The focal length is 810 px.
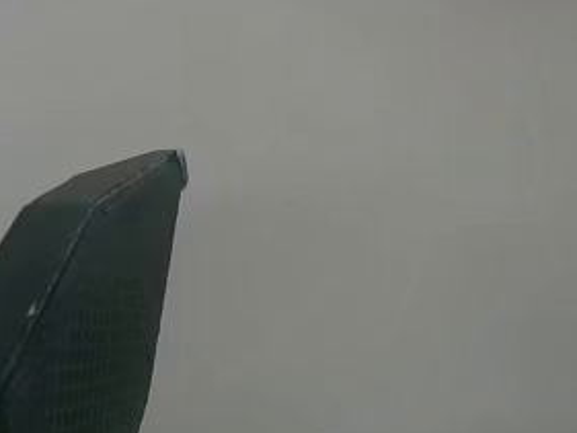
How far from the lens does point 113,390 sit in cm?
7.9

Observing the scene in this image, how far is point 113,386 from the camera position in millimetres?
79

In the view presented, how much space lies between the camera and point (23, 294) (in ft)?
0.224

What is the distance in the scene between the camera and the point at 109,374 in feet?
0.256

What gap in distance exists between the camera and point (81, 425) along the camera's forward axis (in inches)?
2.87

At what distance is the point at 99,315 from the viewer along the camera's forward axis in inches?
2.99
